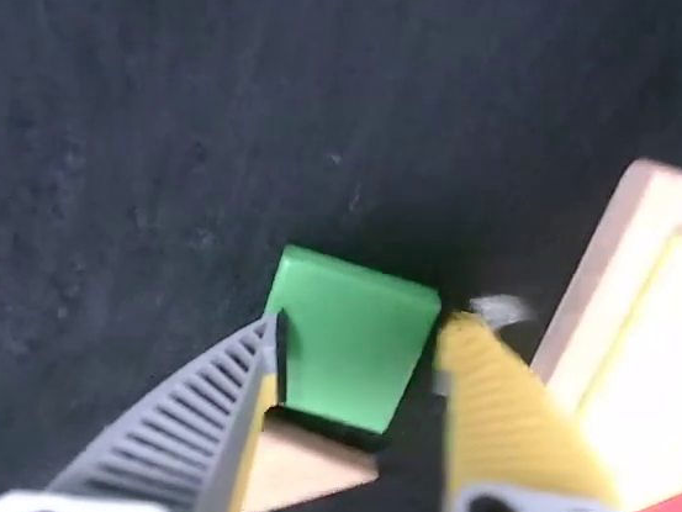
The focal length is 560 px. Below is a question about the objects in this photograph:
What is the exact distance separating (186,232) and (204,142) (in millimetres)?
19

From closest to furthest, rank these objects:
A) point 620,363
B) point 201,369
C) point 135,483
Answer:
point 135,483 → point 201,369 → point 620,363

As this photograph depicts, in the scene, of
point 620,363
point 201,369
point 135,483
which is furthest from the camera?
point 620,363

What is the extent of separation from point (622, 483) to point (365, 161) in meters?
0.102

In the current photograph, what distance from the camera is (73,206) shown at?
0.108 m

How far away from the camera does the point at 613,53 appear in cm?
10.5

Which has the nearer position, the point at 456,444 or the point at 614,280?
the point at 456,444

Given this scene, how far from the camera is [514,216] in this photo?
0.116 m

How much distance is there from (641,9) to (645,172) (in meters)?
0.030

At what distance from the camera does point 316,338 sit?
116 millimetres

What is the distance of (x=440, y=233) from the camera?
4.58 inches

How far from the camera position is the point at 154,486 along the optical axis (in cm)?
7.8

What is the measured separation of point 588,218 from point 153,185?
0.088 m

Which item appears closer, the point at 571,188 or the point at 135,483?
the point at 135,483

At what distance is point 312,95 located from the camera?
10.3cm

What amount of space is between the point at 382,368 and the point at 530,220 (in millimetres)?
43

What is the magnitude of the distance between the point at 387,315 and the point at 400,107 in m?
0.041

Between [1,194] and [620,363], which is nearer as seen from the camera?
[1,194]

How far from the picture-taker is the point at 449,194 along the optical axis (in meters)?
0.113

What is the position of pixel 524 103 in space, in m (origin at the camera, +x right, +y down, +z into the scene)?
(0.034, -0.029, 0.107)

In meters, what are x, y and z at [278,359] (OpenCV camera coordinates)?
(-0.012, 0.020, 0.110)

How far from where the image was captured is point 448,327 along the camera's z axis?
0.120 m

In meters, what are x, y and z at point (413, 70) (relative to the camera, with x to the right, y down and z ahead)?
(0.013, -0.034, 0.103)
